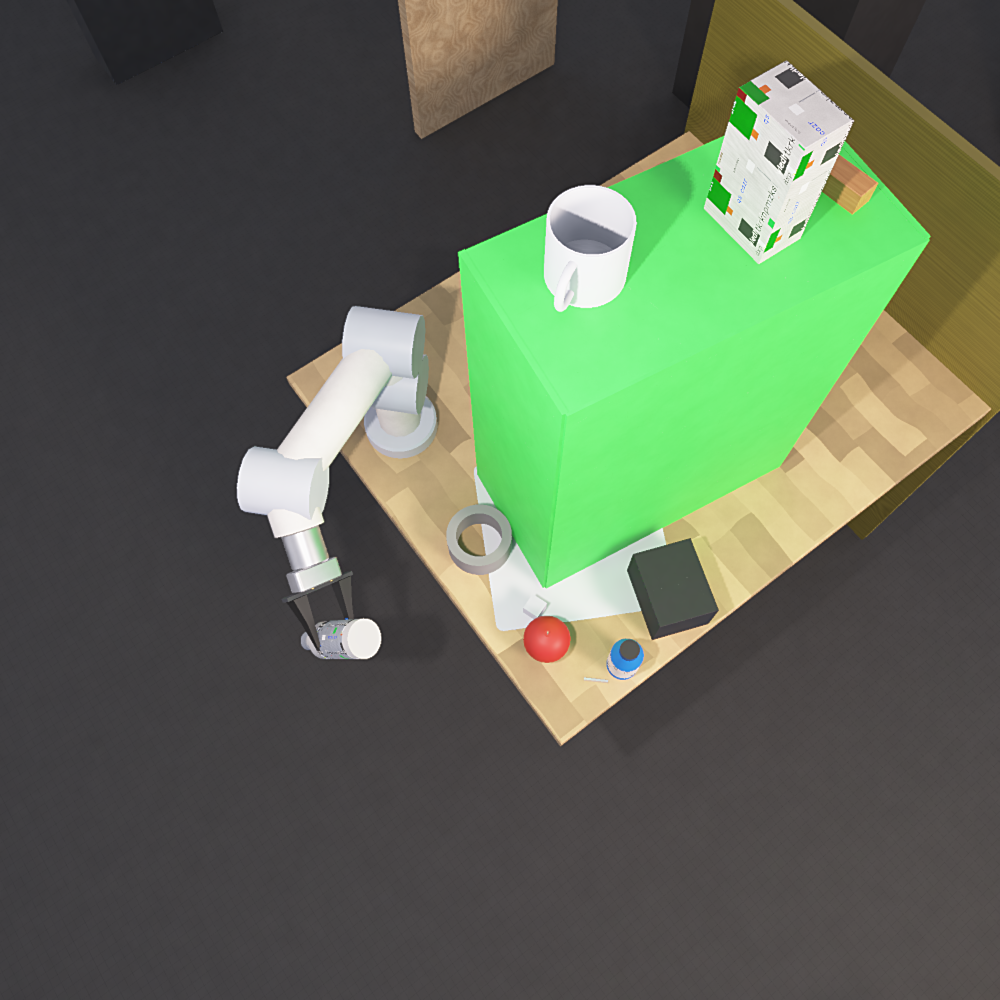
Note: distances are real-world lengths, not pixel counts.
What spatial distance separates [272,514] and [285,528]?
29 millimetres

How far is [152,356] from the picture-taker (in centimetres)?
244.1

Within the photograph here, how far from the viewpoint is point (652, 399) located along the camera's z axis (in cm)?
100.2

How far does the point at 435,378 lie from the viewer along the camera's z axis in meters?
1.642

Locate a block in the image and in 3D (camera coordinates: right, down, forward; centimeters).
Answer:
(848, 185), at (38.9, -35.1, 99.8)

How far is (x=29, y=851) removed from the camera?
1.958 metres

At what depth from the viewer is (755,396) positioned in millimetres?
1172

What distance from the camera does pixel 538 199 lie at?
2.634 meters

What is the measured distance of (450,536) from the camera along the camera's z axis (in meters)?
1.471

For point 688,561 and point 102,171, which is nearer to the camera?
point 688,561

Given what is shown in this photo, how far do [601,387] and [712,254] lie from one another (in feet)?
0.703

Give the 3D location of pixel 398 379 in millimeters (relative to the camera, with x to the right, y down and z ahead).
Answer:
(-159, -188, 1399)

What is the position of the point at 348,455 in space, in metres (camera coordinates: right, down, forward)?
(-0.268, -0.079, 1.584)

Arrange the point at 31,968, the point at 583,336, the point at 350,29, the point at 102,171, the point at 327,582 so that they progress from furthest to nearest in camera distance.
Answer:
1. the point at 350,29
2. the point at 102,171
3. the point at 31,968
4. the point at 327,582
5. the point at 583,336

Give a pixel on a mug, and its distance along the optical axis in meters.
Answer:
(589, 233), 0.996 meters

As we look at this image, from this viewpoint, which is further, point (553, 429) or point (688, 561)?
point (688, 561)

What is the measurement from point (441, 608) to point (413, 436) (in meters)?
0.706

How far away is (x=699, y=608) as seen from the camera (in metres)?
1.382

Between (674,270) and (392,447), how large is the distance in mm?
694
